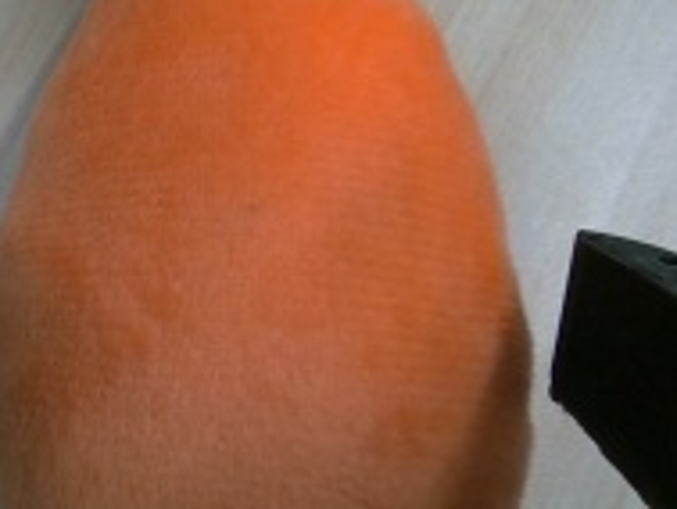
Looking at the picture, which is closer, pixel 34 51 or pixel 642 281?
pixel 642 281

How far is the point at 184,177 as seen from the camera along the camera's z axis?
0.090 m

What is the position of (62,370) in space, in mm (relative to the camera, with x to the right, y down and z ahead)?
(-33, 14, 88)

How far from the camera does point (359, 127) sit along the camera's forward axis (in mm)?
94

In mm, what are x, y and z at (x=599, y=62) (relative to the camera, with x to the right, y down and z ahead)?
(47, -36, 155)

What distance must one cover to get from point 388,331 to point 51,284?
0.131 feet

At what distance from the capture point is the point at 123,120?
9.4 cm

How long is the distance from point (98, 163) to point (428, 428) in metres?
0.050

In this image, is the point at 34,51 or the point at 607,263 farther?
the point at 34,51

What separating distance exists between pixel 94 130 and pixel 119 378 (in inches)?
1.25

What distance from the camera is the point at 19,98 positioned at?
0.135m

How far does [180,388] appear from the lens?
0.085 m

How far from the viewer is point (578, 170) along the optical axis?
0.152 metres

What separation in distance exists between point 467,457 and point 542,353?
6.4 cm

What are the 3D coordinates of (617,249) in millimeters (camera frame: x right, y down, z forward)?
(31, -1, 98)

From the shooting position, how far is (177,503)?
0.084 m

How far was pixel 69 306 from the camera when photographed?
8.9 centimetres

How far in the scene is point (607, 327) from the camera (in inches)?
3.81

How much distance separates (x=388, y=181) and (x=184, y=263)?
1.03 inches

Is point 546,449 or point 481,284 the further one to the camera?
point 546,449

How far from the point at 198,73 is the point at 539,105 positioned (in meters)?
0.079
